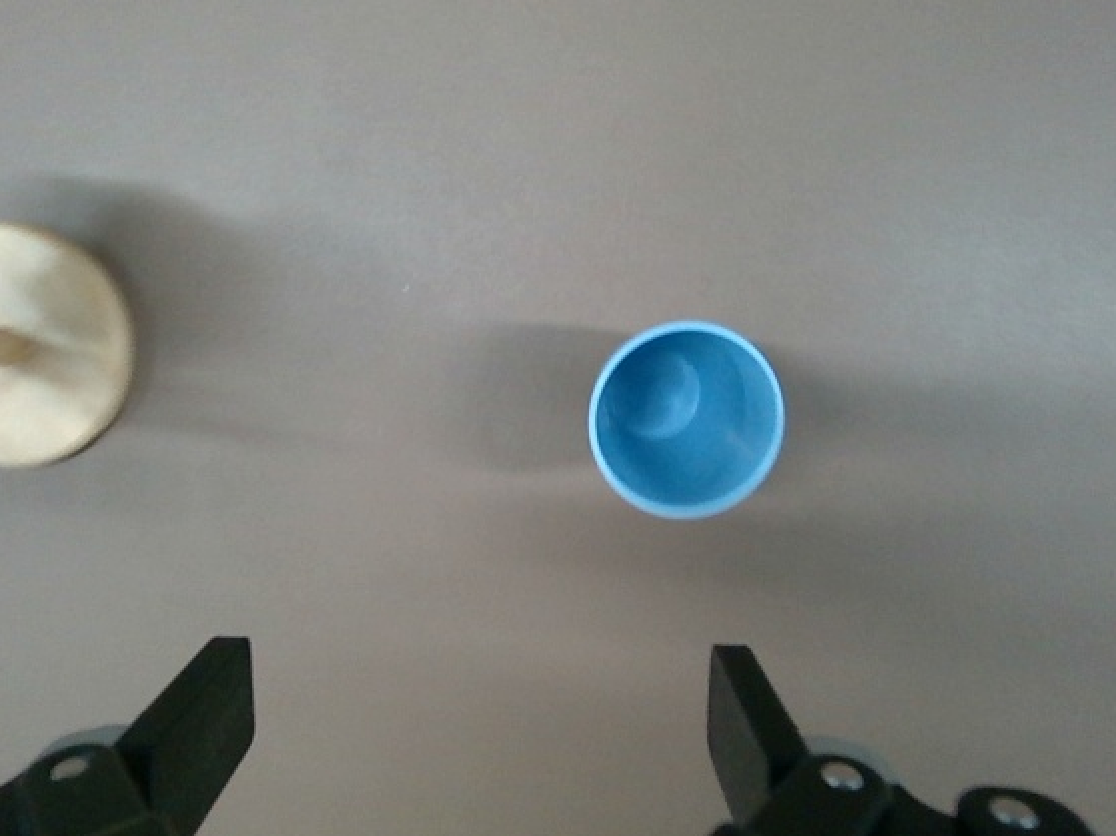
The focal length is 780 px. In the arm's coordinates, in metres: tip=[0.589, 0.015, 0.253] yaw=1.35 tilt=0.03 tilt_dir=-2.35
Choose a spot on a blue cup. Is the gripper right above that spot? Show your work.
Blue cup: at (688, 415)
Where the gripper would land: (527, 474)
Gap right in the picture ~ 0.086 m
Gap up in the picture ~ 0.031 m
Picture right, in the arm's axes = (cos(yaw), sin(yaw)) = (cos(1.35), sin(1.35)) = (0.219, 0.976)
Picture up, in the arm's axes = (-sin(yaw), cos(yaw)) = (-0.976, 0.219)
Move = gap right * picture right + gap up * picture up = 0.086 * (0.219, 0.976) + 0.031 * (-0.976, 0.219) = (-0.011, 0.091) m
Goal = tip + move = (0.589, 0.015) + (-0.011, 0.091) = (0.578, 0.106) m
Length of the move = sqrt((-0.011)**2 + 0.091**2) = 0.092 m
Lined up (within 0.02 m)? 0.092 >= 0.02, so no
